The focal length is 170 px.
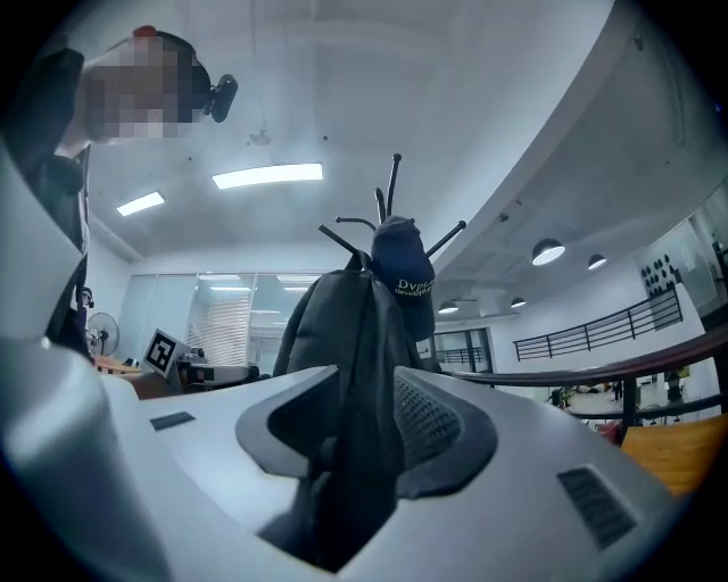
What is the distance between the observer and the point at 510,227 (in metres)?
2.765

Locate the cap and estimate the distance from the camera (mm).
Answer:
(404, 272), 293 mm

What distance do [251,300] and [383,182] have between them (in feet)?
8.104

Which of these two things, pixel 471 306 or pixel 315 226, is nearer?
pixel 315 226

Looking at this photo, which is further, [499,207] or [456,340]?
[456,340]

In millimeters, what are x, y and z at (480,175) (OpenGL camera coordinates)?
(860, 848, -1009)

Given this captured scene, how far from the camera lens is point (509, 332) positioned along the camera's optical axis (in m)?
5.474

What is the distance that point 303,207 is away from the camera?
239.5 centimetres

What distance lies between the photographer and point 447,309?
410.9cm

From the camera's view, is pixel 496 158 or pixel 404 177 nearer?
pixel 496 158

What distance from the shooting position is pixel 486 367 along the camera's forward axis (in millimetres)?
6001

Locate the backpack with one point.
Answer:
[358, 365]

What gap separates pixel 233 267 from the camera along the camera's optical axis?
2.273 meters

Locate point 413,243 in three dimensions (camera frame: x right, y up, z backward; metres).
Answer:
(0.089, 0.084, -0.309)

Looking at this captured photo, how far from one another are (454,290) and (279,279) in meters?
4.433

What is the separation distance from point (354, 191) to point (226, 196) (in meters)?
1.977

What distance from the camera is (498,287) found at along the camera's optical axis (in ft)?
15.327

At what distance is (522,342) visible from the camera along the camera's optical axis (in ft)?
16.326

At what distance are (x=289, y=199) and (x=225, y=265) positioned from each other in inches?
56.96
